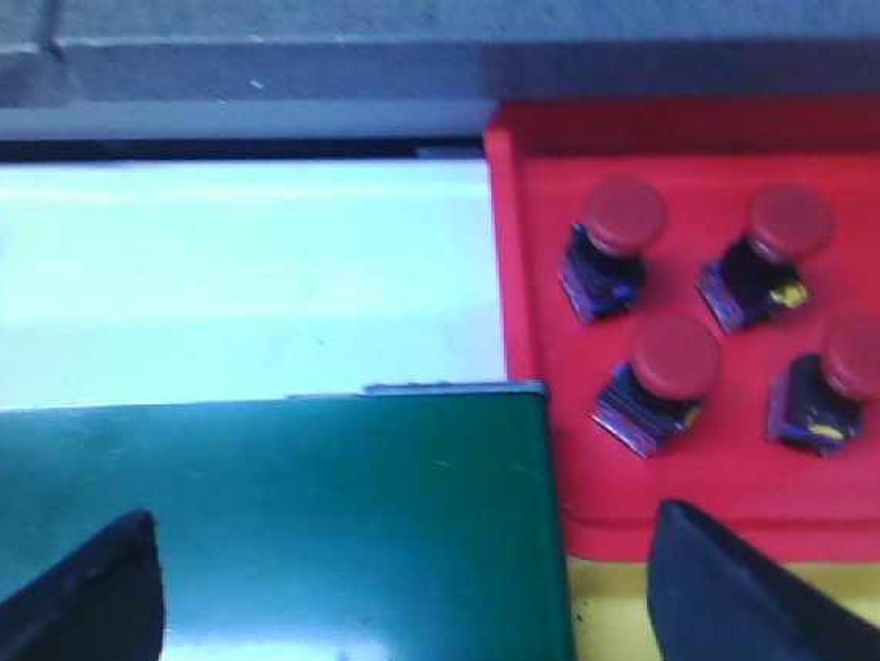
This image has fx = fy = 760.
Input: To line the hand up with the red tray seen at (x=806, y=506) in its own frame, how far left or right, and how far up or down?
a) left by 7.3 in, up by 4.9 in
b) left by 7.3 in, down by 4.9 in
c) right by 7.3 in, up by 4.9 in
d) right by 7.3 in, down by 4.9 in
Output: d
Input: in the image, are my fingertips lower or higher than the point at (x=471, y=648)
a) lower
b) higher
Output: b
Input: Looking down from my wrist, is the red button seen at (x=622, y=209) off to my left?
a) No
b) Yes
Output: a
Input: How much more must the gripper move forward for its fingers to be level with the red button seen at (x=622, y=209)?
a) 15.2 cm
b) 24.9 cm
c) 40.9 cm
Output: b
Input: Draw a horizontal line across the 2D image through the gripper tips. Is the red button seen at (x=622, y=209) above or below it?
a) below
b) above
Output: b
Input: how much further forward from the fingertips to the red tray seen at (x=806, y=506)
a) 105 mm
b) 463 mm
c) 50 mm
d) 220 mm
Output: d
